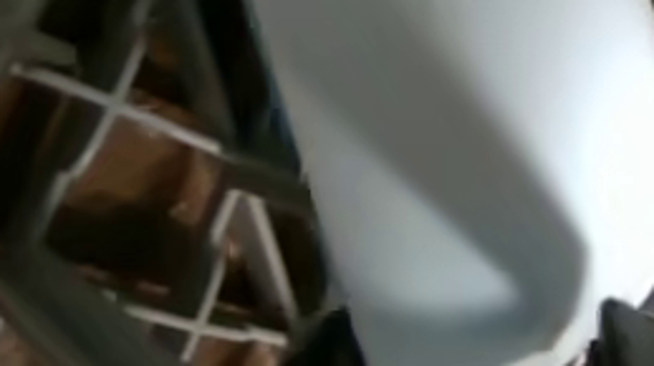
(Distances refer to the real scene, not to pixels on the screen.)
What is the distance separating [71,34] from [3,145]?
1.06 inches

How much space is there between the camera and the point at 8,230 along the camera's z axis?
17.8 cm

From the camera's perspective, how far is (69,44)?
0.579 feet

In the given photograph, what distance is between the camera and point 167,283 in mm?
212

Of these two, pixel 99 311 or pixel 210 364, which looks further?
pixel 210 364

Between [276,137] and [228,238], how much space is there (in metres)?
0.026

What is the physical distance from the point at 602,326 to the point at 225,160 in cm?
12.2

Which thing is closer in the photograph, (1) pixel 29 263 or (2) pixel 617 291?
(2) pixel 617 291

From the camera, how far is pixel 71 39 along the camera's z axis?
179 millimetres

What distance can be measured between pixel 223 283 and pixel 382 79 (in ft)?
0.407

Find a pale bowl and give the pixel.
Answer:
[422,54]

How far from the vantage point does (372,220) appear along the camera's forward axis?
0.092 meters

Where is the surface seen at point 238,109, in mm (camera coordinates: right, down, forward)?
(-20, -17, 194)

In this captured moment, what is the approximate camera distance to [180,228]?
209 mm

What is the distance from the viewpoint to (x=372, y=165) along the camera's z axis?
3.57 inches

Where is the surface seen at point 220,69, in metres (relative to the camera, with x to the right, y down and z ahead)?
(-0.023, -0.026, 0.190)

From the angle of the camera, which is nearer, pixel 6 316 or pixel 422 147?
pixel 422 147

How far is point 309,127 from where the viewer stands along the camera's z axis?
0.089 meters
